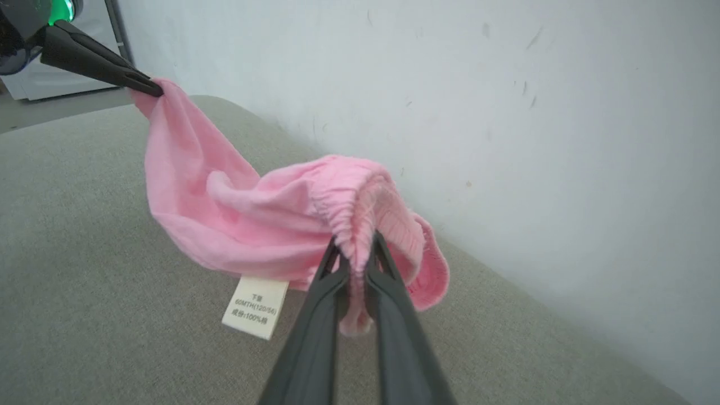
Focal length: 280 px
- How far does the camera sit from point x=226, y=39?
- about 735 mm
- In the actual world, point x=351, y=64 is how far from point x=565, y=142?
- about 372 mm
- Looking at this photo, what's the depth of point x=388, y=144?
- about 544 mm
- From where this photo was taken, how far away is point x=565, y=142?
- about 355 mm
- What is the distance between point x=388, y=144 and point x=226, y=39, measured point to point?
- about 560 mm
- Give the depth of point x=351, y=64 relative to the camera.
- about 518 mm
